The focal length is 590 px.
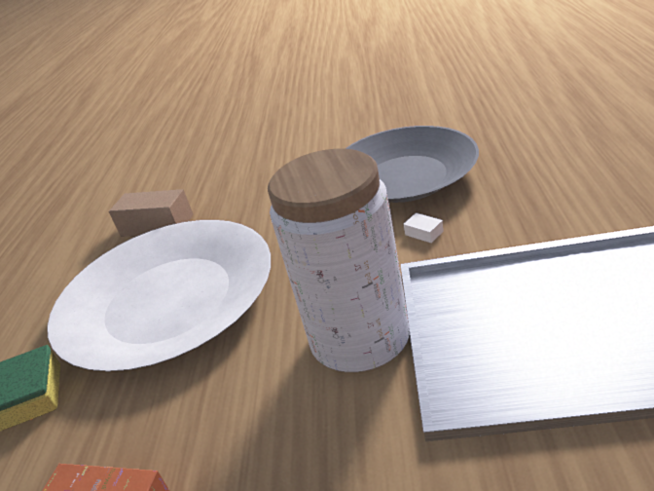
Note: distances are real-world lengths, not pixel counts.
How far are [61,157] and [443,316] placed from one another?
715mm

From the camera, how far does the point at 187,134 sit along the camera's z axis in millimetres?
896

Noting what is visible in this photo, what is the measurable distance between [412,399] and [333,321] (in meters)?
0.077

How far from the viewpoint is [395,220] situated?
0.593 meters

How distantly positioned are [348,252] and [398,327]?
0.087 metres

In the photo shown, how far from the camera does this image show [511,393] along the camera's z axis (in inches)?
15.51

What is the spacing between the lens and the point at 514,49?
0.906 metres

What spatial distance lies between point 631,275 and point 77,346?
45.6cm

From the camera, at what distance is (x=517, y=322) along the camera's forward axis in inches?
17.47

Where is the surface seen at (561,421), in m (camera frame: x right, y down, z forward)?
(0.143, 0.108, 0.366)

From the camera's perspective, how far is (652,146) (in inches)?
23.91

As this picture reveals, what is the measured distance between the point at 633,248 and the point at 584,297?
7.3 cm

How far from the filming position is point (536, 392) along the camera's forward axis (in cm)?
39.1

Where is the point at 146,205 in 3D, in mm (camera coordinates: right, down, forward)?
(-200, -45, 653)

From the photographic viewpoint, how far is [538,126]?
0.692 meters

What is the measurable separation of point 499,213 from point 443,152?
0.131 m

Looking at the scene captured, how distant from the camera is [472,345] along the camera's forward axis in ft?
1.426

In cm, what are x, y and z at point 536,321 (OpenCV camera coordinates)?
(15.5, 5.6, 44.1)
